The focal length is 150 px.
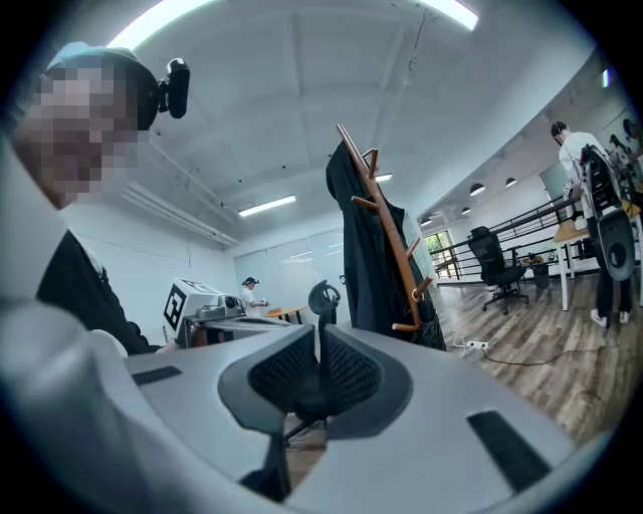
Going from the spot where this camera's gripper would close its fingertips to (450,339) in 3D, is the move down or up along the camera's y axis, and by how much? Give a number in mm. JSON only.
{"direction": "down", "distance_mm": 1003}

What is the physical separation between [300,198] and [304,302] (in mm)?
2848

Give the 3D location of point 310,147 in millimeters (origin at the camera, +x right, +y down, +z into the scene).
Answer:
(-215, -2273, 2853)

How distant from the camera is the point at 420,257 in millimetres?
3864

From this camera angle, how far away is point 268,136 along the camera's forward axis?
232.1cm

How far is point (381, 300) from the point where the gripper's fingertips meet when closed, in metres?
0.38

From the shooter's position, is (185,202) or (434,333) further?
(185,202)

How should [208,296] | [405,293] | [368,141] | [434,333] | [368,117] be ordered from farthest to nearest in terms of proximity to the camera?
1. [368,141]
2. [368,117]
3. [405,293]
4. [434,333]
5. [208,296]

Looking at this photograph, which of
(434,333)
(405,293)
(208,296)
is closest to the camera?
(208,296)

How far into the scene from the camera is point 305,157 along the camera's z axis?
3.09 metres

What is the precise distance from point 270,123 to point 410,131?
9.815ft

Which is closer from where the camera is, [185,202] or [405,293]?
[405,293]

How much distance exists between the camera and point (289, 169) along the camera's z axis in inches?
129.76

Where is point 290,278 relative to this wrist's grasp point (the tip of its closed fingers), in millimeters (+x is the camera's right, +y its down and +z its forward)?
(-775, 593, 3764)

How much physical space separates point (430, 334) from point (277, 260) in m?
3.94

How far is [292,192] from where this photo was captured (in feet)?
12.76

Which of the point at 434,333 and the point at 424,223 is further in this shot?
the point at 424,223

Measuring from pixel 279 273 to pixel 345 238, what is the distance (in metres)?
3.62

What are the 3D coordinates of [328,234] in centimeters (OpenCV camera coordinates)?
(18.8, -52.2, 408.2)

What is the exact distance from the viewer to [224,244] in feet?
13.62

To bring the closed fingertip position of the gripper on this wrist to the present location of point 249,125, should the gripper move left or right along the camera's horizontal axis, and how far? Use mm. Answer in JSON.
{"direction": "left", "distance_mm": 1209}

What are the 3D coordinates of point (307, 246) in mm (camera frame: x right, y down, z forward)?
(-350, -193, 4034)

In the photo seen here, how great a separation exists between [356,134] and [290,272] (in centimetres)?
362.8

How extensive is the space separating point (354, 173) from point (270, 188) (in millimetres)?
3599

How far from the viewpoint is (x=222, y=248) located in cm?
400.6

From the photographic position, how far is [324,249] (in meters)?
4.00

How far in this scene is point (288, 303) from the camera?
3727 millimetres
